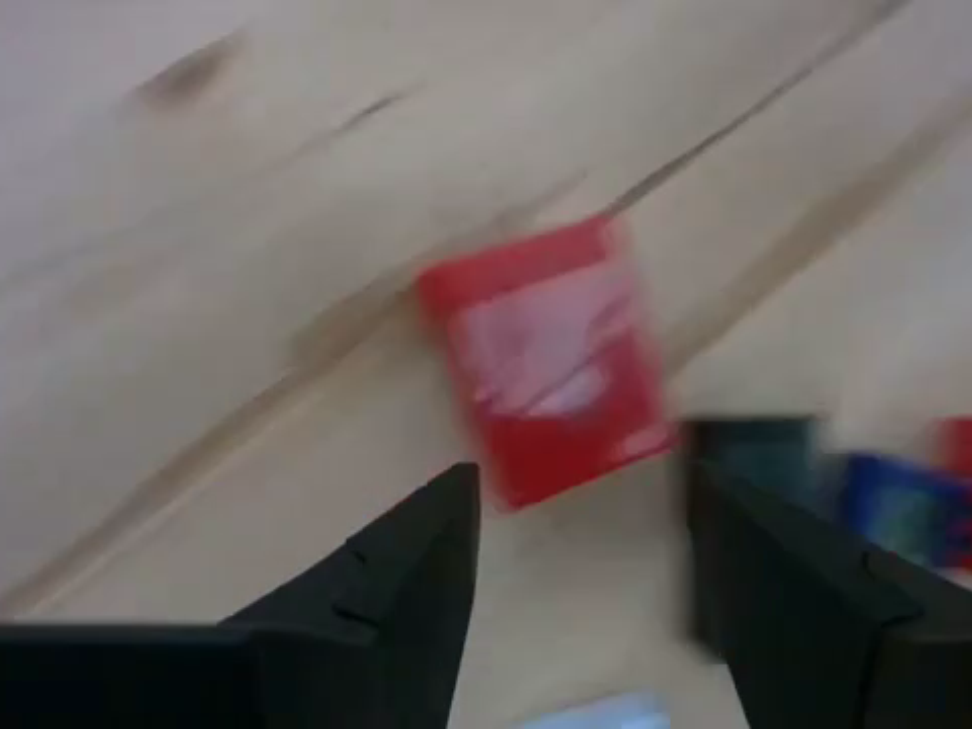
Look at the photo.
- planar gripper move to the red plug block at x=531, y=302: left: 10 mm, up: 20 mm
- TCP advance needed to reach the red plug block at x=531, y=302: 45 mm
